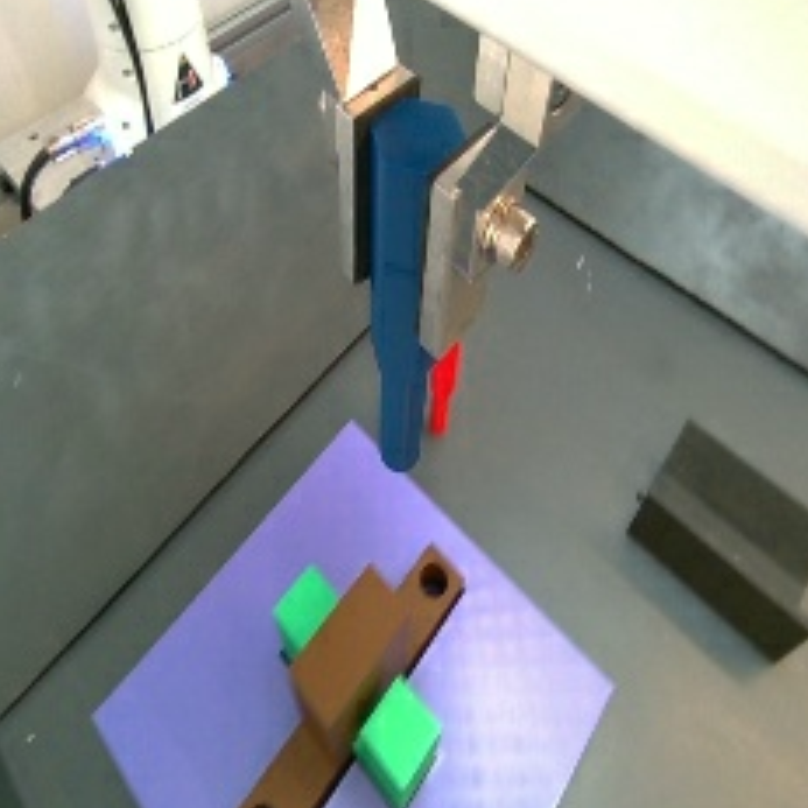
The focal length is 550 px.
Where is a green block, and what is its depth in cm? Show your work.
Pixel: (400, 743)
Endpoints: (363, 724), (429, 764)
Apparent size = √((429 - 363)² + (764 - 724)²) = 77 px
Actual size ≈ 3.7 cm
Distance = focal length · actual size / apparent size = 550 · 3.7 / 77 = 26.4 cm
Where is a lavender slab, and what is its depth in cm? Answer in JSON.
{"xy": [208, 708], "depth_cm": 33.6}
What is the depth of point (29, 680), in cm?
38.8
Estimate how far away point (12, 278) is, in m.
0.381
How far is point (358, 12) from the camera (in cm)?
12.8
